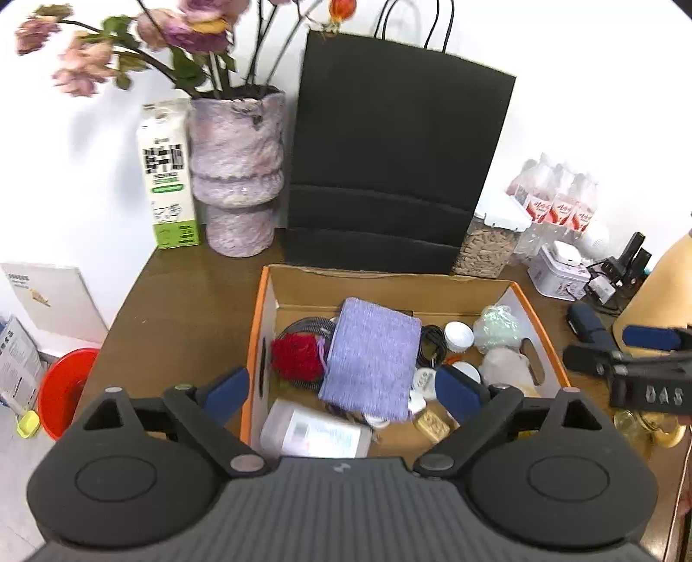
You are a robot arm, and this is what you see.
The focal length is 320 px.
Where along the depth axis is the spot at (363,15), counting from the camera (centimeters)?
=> That's 32.0 cm.
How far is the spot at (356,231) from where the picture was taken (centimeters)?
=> The depth is 44.5 cm.
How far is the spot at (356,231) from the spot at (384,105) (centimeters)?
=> My estimate is 17.9 cm.
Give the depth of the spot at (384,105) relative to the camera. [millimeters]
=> I'd say 328 mm.
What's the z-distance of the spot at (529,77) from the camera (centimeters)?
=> The depth is 36.2 cm.
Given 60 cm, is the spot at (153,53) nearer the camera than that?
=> yes
